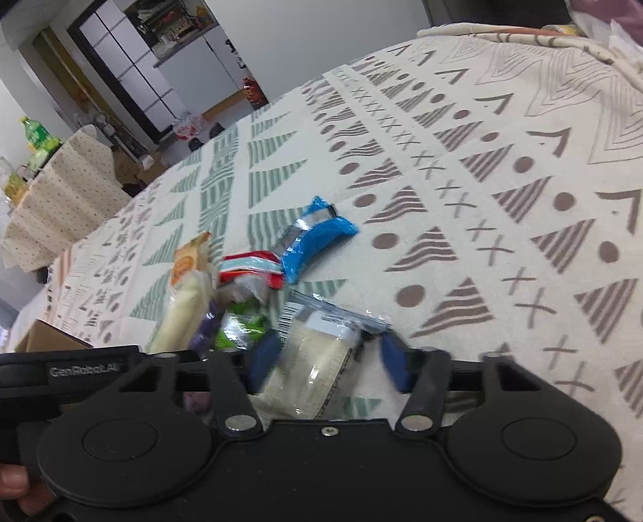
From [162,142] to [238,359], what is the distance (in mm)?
3428

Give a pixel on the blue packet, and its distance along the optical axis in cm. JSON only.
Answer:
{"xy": [317, 237], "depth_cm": 20.7}

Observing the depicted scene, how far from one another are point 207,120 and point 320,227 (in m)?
2.673

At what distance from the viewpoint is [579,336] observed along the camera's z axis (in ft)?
0.346

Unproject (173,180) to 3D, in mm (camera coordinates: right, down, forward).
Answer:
(-286, -152, 480)

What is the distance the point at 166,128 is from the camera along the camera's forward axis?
274.6 cm

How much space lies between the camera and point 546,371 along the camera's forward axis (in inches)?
4.20

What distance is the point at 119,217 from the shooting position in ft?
1.780

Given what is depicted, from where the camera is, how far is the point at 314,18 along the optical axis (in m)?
1.024

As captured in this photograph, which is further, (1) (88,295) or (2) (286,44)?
(2) (286,44)

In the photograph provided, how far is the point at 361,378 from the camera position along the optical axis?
14.8 cm

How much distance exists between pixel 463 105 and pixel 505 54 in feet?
0.424

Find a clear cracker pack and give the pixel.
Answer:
[317, 361]

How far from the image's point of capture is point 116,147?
7.389 feet

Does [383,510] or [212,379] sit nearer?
[383,510]

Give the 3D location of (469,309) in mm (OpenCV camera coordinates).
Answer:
(74, 24, 145)

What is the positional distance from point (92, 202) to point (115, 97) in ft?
8.769

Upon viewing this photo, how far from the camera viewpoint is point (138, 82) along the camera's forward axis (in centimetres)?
222.0

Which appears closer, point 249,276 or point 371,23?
point 249,276
